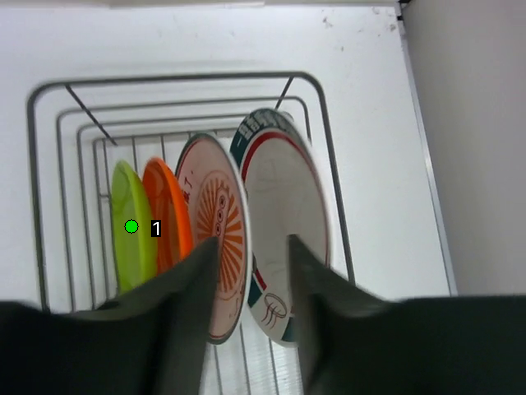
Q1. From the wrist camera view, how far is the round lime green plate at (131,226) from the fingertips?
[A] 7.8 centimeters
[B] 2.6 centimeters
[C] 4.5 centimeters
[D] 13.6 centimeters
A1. [D]

